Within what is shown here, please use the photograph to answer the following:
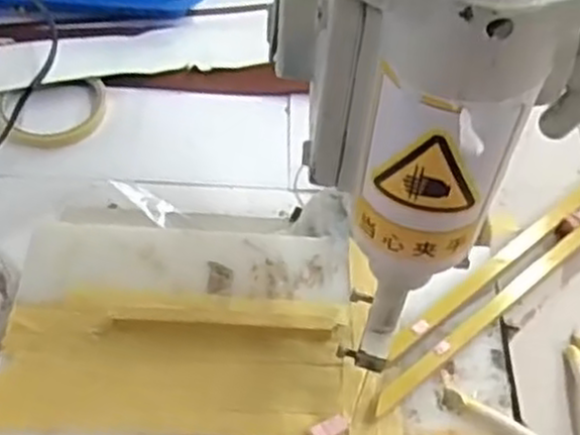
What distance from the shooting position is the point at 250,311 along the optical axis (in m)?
0.466

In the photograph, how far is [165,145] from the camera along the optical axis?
636 mm

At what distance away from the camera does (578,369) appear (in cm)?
44.8

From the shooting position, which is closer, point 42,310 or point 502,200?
point 42,310

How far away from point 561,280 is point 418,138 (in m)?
0.271

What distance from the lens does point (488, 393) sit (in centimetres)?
44.1

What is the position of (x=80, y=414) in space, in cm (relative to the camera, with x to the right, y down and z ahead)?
(-11.6, 10.9, 42.1)

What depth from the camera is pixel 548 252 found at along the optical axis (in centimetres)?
50.5

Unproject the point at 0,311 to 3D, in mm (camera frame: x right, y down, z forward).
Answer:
(-178, 58, 474)

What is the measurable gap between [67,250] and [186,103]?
0.219 meters

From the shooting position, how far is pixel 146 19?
2.298ft

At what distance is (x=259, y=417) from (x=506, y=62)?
260mm

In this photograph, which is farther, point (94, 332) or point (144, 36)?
point (144, 36)

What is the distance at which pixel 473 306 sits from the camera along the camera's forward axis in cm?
47.3

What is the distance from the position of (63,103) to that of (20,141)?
56mm

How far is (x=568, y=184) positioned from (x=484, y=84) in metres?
0.328

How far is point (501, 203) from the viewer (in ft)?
1.734

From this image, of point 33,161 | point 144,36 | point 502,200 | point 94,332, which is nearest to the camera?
point 94,332

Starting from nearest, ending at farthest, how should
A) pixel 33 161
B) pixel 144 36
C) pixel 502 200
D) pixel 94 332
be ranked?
1. pixel 94 332
2. pixel 502 200
3. pixel 33 161
4. pixel 144 36

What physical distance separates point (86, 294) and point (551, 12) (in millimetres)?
324

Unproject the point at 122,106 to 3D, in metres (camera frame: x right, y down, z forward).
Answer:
(-0.136, -0.089, 0.639)

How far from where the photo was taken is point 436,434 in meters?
0.425
